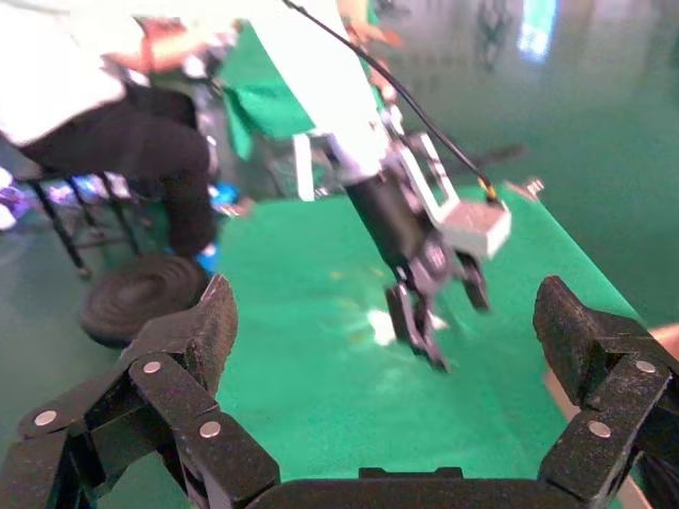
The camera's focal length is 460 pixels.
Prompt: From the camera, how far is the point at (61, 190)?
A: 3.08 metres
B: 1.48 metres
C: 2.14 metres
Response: C

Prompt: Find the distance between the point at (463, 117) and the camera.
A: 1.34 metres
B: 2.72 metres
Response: B

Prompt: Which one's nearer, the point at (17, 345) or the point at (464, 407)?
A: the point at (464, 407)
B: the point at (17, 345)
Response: A

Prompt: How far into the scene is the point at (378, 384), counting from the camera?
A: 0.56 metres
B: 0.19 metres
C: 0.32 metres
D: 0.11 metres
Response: A

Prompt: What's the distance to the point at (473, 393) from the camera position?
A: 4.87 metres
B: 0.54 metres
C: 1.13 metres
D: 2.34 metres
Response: B

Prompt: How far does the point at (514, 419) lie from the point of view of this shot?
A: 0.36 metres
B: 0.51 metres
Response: B

